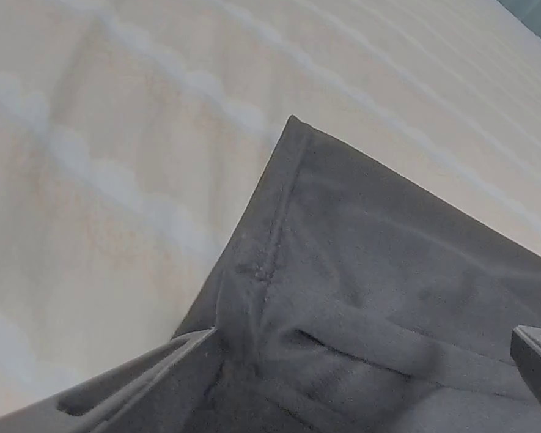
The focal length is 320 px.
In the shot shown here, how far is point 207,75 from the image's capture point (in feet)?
0.604

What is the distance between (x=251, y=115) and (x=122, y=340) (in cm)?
13.1

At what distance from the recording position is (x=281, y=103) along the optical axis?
0.636 ft

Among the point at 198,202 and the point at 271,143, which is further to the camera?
the point at 271,143

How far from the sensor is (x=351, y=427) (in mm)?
112

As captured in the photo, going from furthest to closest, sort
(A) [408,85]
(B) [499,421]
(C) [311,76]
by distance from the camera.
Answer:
(A) [408,85]
(C) [311,76]
(B) [499,421]

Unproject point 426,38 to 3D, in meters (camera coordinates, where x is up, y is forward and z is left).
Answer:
(0.218, 0.315, -0.180)

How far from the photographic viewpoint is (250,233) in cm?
14.7

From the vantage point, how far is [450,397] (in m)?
0.125

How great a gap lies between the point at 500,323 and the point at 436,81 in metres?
0.245

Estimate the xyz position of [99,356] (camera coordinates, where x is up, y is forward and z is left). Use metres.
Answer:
(-0.051, 0.112, 0.064)

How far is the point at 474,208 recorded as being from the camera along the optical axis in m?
0.205

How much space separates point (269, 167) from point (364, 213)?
0.057 metres

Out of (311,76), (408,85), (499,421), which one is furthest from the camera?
(408,85)

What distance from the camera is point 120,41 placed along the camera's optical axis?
0.175 m

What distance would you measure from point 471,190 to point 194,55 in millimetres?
222

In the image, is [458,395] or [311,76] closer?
[458,395]

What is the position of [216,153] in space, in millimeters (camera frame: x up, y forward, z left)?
(31, 164, 28)

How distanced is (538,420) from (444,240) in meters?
0.127

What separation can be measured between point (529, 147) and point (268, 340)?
1.186 ft

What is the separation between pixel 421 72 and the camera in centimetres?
27.1

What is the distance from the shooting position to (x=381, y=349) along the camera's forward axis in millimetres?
129
